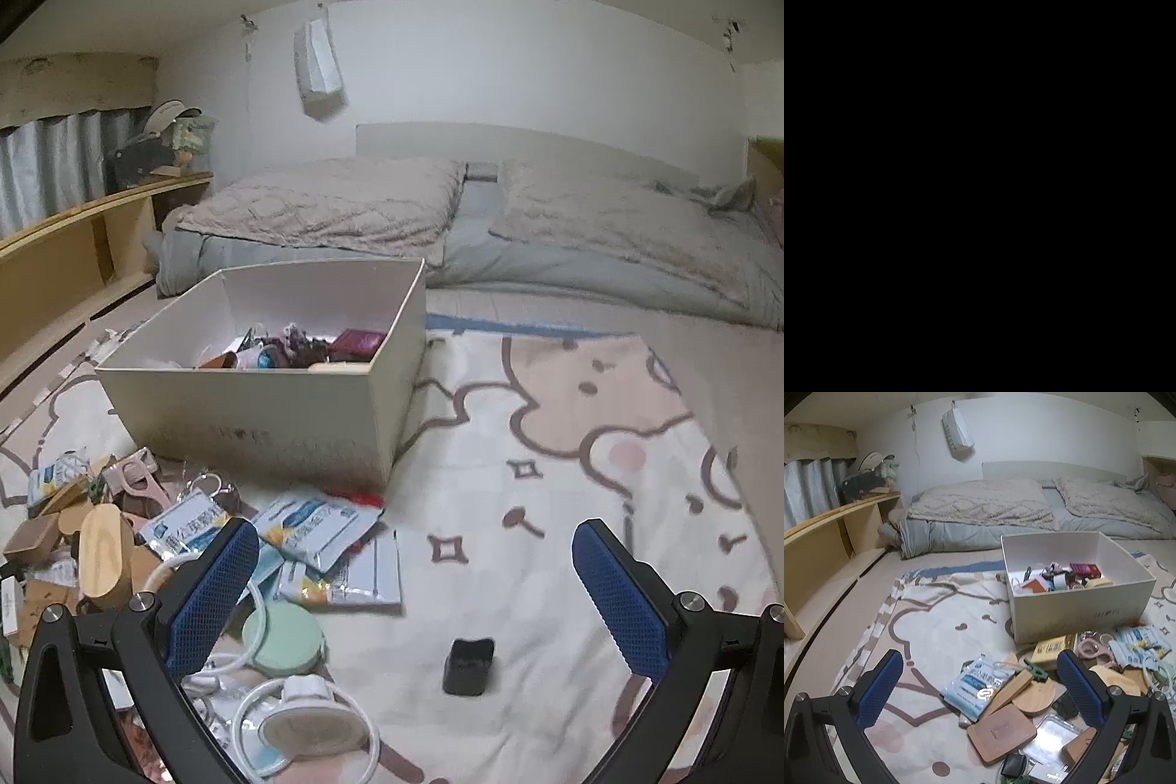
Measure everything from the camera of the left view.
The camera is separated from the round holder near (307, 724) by 0.127 m.
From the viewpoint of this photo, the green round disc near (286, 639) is 0.176 m away.
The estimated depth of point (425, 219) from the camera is 0.763 m.
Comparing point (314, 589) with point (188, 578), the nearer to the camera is point (188, 578).
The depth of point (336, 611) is 0.205 m.
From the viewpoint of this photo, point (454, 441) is 0.341 m away.
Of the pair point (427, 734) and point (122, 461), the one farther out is point (122, 461).
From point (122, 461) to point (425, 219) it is 0.736 m.
